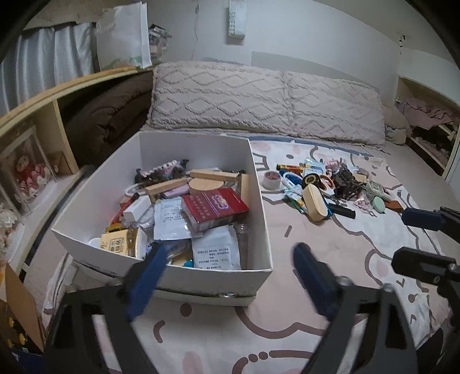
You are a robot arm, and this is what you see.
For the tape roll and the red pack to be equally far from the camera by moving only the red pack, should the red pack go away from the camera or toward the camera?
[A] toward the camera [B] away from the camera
[B] away from the camera
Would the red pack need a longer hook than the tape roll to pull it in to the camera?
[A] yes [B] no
[B] no
